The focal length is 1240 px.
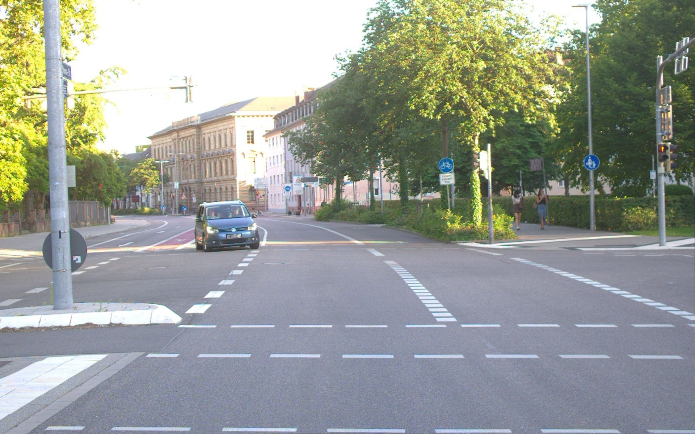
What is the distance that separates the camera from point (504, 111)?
1836 inches

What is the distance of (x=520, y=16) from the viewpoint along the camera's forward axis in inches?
1724

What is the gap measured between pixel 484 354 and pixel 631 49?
121ft

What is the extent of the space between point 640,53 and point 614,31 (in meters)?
7.76

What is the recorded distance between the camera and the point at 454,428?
8321 mm

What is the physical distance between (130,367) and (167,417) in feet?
9.54

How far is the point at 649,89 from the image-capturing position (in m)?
45.2

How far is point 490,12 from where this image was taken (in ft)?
143

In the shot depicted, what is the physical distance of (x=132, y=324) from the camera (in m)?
15.4

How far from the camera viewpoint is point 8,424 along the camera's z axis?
28.0 ft

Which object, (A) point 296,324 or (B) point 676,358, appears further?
(A) point 296,324

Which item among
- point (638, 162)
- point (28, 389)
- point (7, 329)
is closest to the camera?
point (28, 389)

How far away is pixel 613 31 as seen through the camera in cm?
5462

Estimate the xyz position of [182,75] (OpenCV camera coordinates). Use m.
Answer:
(-5.45, -4.59, 41.62)

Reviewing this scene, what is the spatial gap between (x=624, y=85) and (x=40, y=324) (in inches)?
1351

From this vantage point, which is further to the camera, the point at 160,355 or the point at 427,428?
the point at 160,355

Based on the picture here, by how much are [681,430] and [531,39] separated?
1380 inches

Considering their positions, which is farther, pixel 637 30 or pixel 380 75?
pixel 637 30

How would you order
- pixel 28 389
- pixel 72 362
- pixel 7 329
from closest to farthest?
pixel 28 389
pixel 72 362
pixel 7 329

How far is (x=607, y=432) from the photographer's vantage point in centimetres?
831

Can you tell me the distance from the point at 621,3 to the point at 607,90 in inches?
336

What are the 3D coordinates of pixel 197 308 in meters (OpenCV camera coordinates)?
(-2.14, 1.38, 18.00)

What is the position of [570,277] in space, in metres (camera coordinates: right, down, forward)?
(4.30, 1.24, 23.72)
